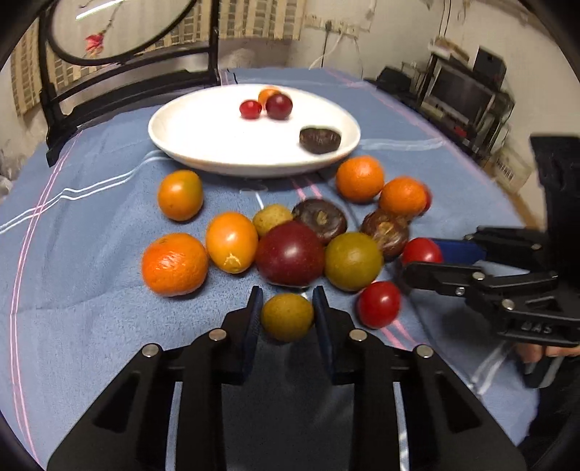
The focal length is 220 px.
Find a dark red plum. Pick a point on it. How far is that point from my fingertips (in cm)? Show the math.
Where the fingertips would meet: at (286, 296), depth ≈ 13.1 cm
Dark red plum: at (290, 253), depth ≈ 11.8 cm
Forward = object depth − fingertip depth = 11.8 − 13.1 = -1.3 cm
Right of the fingertips ≈ 0.2 cm
Down from the fingertips ≈ -2.7 cm
Total distance = √(forward² + right² + down²) = √((-1.3)² + 0.2² + (-2.7)²) = 3.0 cm
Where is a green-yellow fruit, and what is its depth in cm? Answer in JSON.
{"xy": [353, 261], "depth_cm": 12.4}
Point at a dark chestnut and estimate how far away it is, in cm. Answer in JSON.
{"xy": [319, 139], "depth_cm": 21.5}
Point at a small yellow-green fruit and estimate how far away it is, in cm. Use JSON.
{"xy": [286, 319], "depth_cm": 10.1}
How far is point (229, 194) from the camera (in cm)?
18.4
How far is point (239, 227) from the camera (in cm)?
13.0
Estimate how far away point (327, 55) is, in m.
0.89
